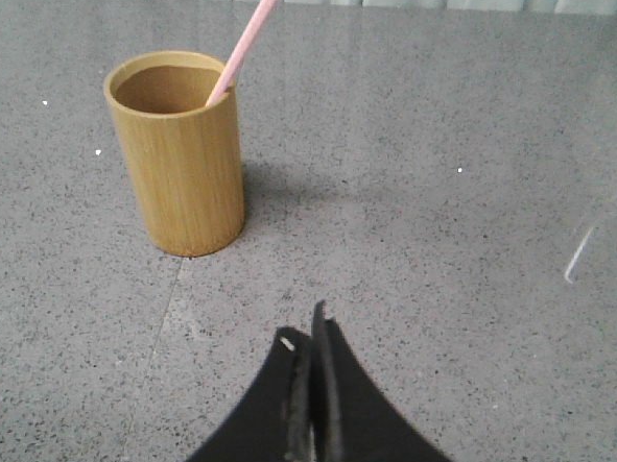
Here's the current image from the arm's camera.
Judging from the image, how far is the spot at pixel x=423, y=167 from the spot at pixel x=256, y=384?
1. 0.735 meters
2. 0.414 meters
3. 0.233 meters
2
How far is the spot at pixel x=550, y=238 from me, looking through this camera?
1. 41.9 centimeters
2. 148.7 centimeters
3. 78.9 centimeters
1
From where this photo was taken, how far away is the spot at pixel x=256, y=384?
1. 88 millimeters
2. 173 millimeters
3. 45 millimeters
1
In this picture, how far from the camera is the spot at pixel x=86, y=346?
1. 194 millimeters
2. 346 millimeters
2
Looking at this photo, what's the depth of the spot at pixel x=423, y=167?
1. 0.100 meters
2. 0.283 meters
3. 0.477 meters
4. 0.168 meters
3
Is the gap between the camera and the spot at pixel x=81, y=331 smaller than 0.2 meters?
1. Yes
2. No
2
